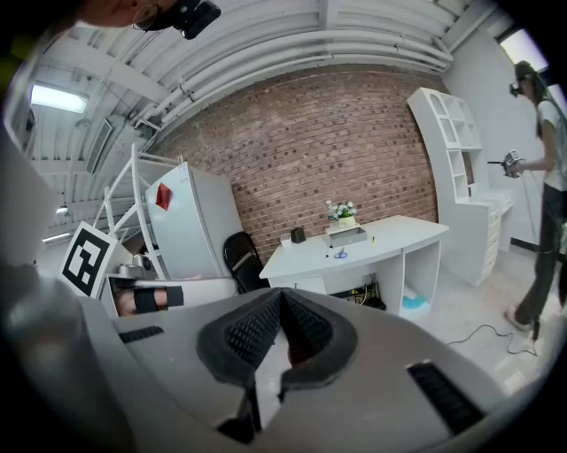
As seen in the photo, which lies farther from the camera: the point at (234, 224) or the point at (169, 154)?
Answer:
point at (169, 154)
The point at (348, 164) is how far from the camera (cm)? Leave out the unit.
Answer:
110.5
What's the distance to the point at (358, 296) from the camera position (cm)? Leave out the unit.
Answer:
113.5
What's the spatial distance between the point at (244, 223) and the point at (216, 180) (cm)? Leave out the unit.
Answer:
51.3
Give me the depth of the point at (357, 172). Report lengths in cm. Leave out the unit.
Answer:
110.5
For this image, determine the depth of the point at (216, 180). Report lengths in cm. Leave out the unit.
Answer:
99.9
